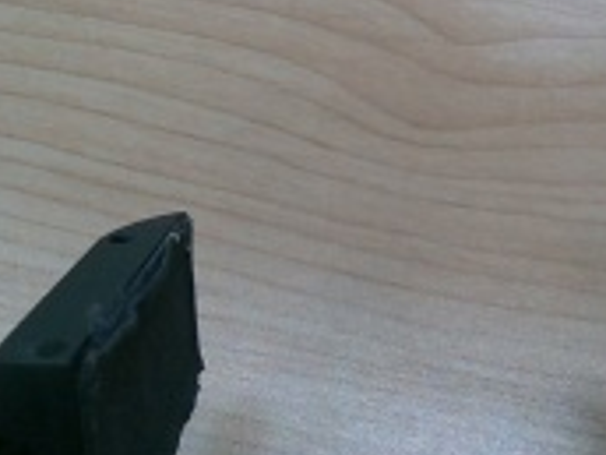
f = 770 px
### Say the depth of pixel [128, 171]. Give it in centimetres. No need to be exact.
15 cm.

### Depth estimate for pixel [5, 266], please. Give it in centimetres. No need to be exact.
14 cm.

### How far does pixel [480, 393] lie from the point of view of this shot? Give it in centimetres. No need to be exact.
12 cm.

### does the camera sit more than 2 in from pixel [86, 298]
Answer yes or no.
Yes.

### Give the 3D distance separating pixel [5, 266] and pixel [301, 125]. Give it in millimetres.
60 mm.

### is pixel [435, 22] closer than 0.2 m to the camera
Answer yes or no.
Yes.

